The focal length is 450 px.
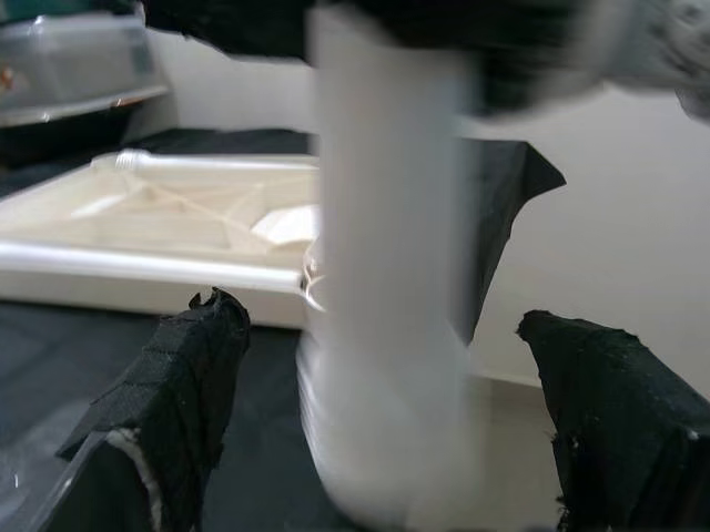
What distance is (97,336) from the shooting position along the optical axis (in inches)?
13.74

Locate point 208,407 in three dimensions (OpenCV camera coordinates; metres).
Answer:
(-0.027, 0.025, 0.079)

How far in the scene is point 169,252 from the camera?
0.39 m

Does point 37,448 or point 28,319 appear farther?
point 28,319

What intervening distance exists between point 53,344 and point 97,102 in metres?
0.64

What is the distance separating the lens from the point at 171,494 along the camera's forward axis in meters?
0.07

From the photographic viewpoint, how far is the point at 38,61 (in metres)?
0.76

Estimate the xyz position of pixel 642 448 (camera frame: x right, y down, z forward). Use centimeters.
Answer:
(4.0, 2.6, 6.4)

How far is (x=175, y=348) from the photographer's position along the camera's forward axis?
7.3 cm

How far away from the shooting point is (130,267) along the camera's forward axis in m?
0.37

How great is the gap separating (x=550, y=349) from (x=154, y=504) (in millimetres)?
76

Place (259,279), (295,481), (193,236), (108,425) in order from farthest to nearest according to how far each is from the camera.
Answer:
(193,236)
(259,279)
(295,481)
(108,425)

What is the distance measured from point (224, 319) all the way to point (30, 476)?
9.22 inches

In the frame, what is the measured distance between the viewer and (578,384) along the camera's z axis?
82mm

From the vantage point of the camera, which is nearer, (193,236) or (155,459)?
(155,459)

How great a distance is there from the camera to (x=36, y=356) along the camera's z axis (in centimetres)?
33.1

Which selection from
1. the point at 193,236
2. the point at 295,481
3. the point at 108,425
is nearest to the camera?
the point at 108,425

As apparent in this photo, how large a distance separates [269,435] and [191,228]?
0.965 ft

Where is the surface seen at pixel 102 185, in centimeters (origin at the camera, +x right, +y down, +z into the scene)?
(-35.1, -11.0, 61.3)

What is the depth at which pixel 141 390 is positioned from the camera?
0.06 meters

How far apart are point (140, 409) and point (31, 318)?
1.313 ft

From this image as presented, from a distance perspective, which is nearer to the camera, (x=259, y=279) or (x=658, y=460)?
(x=658, y=460)

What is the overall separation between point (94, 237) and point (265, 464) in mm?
356
